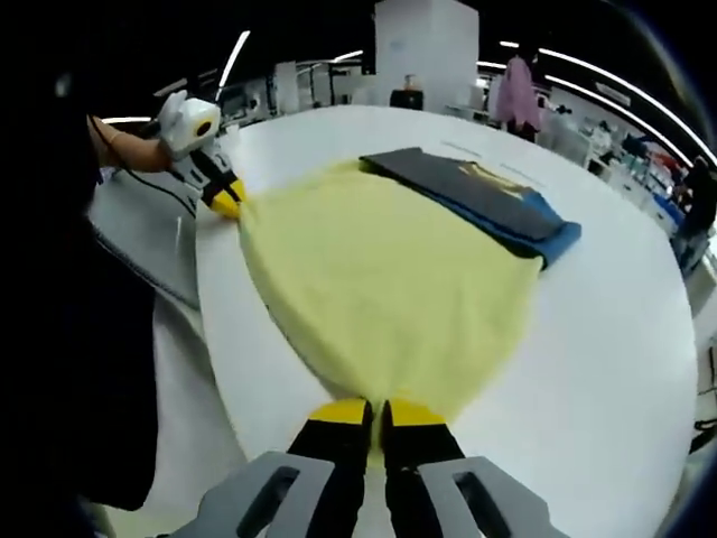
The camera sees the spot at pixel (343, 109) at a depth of 1151 mm.
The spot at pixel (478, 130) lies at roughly 662 mm from the camera.
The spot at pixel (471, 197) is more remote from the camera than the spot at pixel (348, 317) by 110 mm.
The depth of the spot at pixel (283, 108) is 3687 mm.
